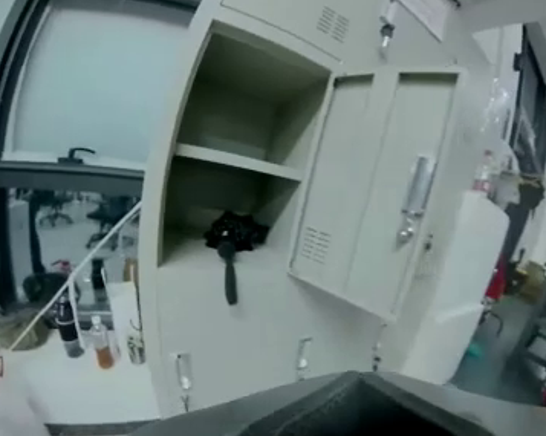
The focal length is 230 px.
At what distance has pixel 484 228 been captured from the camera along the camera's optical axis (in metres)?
0.705

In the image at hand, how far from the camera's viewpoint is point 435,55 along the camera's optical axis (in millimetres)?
504

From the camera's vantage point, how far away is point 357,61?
17.46 inches

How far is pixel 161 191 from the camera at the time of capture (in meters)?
0.382

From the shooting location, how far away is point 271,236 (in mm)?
655

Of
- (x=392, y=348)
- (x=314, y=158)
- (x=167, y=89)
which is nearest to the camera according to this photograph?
(x=167, y=89)

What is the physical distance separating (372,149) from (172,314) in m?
0.460

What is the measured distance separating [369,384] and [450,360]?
1.274 meters

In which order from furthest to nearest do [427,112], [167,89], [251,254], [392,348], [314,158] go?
[392,348] > [251,254] > [314,158] > [167,89] > [427,112]

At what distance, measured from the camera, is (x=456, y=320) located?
2.350ft

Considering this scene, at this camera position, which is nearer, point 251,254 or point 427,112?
point 427,112

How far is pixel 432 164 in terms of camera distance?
0.288 m

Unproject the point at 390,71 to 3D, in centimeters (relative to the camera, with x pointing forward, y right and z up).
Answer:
(34.5, 18.3, 26.7)

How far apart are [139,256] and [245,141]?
1.748ft

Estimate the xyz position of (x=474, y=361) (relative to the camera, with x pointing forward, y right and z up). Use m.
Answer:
(1.007, 1.381, -1.013)

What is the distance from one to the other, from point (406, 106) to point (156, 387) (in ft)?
2.358

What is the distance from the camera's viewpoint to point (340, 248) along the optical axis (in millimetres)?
391

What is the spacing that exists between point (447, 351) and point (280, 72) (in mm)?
1261

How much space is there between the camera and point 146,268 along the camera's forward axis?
39.2 centimetres

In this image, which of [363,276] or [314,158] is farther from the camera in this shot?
[314,158]

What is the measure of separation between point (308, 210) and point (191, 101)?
0.527 meters

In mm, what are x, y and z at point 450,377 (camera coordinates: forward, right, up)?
(847, 962, -907)

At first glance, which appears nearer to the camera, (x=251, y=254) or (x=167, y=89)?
(x=167, y=89)
